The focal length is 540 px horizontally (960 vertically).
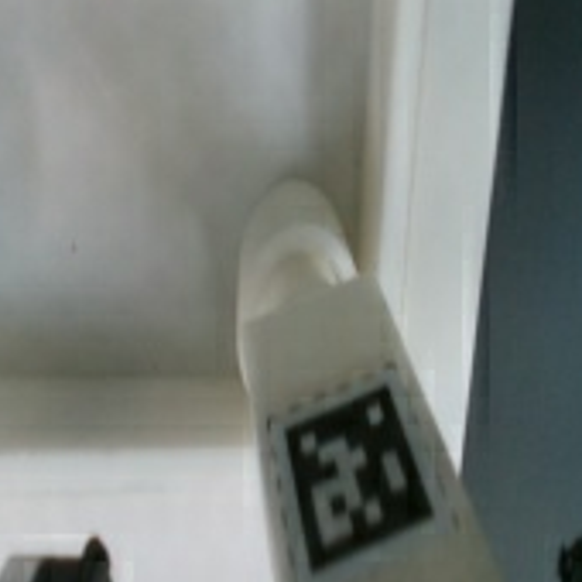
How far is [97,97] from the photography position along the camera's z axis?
0.489ft

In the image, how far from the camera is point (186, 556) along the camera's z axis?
0.148 meters

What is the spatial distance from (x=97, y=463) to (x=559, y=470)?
155 mm

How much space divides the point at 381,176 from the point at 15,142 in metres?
0.098

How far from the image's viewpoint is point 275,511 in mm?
94

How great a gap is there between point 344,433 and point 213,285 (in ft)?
0.235

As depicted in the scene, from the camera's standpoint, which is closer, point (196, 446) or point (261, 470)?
point (261, 470)

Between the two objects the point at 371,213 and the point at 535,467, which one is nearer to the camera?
the point at 371,213

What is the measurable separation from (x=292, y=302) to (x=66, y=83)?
0.240 feet

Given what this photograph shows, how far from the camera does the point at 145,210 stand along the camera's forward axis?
0.156m

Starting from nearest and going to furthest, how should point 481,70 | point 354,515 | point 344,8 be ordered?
point 354,515, point 481,70, point 344,8

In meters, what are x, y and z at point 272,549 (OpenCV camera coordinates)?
(-0.003, 0.025, 0.091)

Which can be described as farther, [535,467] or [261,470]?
[535,467]

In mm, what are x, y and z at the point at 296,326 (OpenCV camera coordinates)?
(1, 4, 118)

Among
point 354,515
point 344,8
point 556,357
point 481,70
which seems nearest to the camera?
point 354,515

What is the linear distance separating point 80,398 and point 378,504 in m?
0.099

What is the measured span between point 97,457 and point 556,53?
0.147 metres

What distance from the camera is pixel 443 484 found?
0.296 feet

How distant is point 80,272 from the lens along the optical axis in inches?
6.19

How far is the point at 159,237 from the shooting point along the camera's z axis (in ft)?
0.517

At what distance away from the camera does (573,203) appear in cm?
17.3

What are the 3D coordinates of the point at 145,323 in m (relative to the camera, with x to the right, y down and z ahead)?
(-0.043, 0.005, 0.162)

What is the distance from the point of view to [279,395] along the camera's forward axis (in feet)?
0.354
